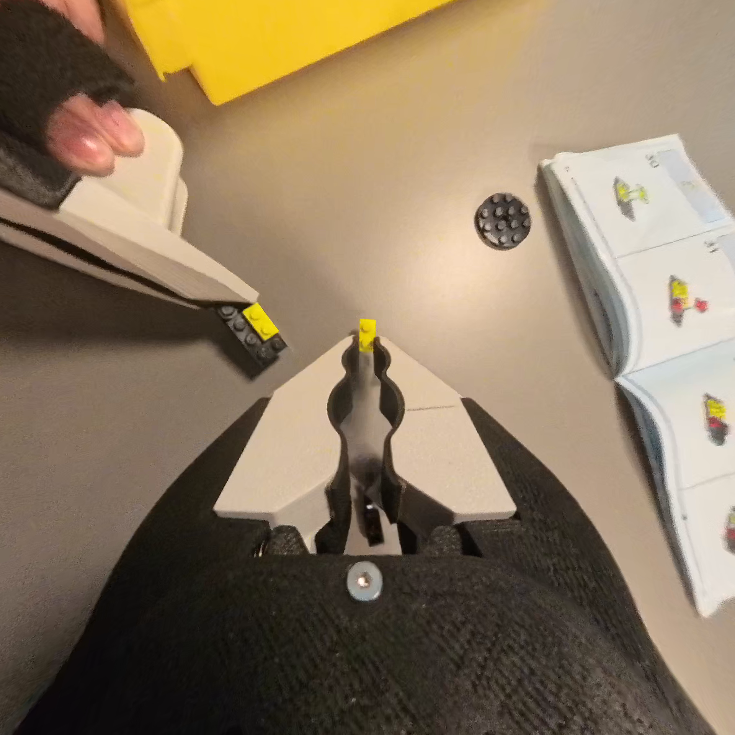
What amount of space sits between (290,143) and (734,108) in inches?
11.76

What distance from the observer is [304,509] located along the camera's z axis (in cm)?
6.7

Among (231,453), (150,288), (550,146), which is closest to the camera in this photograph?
(231,453)

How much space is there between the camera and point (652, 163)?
0.622 ft

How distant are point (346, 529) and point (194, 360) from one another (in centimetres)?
11.2

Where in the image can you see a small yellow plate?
(367, 333)

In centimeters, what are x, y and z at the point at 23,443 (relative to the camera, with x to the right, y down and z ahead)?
(-15.5, 3.4, 13.9)

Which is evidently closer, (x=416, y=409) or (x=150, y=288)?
(x=416, y=409)

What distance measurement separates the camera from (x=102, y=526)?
0.139 metres

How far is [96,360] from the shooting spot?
0.146 m

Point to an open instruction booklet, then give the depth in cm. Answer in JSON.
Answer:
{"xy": [656, 318], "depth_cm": 16.5}

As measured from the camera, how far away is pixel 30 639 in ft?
0.429

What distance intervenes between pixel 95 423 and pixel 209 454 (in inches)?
4.29

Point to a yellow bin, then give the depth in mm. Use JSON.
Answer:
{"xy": [278, 39], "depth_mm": 150}

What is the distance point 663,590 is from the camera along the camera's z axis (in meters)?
0.168

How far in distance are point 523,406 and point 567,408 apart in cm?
2.7

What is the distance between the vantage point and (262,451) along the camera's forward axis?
0.256 feet

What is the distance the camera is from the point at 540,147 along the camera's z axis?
0.188 metres

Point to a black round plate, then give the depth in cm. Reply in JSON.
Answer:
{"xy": [503, 220], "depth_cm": 17.6}

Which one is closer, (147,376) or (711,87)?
(147,376)

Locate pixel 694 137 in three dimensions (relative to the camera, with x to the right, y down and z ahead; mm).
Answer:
(215, -152, 203)
